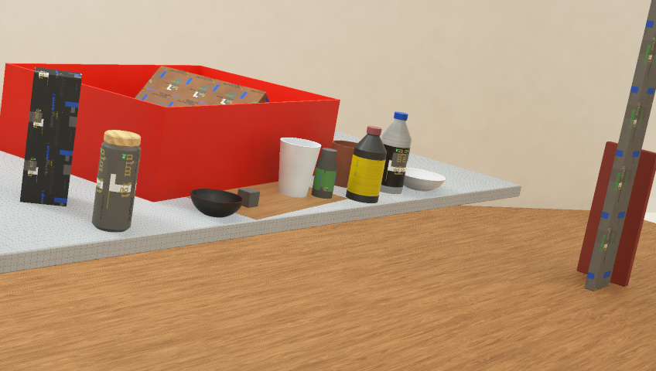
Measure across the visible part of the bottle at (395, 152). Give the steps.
Actual span ≈ 17.7 cm
Edges: (394, 193), (397, 111)
Apparent span = √((397 - 394)² + (193 - 111)²) = 82 px
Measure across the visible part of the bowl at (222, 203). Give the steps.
Actual span ≈ 8.5 cm
Edges: (192, 200), (241, 206)
Apparent span = √((241 - 192)² + (206 - 200)²) = 49 px
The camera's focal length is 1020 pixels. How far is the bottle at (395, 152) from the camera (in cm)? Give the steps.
Depth = focal length × actual span / apparent span = 1020 × 17.7 / 82 = 220.2 cm
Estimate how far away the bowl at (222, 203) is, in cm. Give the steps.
Depth = focal length × actual span / apparent span = 1020 × 8.5 / 49 = 176.9 cm
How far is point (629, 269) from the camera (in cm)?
451.5
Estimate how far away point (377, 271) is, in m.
4.110
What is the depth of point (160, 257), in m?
3.802
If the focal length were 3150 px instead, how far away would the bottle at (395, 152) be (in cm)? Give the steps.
Depth = focal length × actual span / apparent span = 3150 × 17.7 / 82 = 679.9 cm
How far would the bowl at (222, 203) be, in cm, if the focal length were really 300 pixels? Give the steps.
Depth = focal length × actual span / apparent span = 300 × 8.5 / 49 = 52.0 cm
